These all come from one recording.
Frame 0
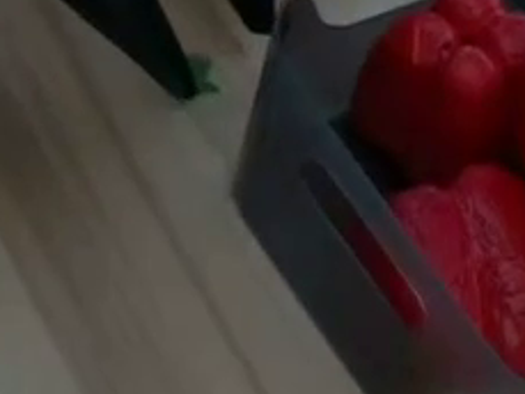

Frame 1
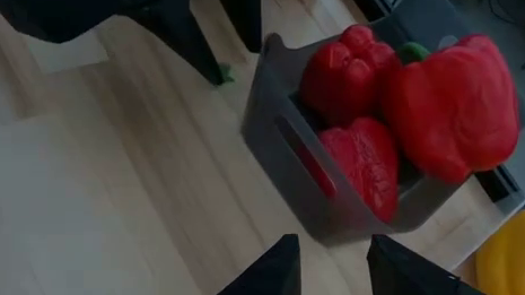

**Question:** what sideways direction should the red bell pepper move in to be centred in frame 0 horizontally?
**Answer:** left

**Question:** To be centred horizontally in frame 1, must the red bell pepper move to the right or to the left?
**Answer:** left

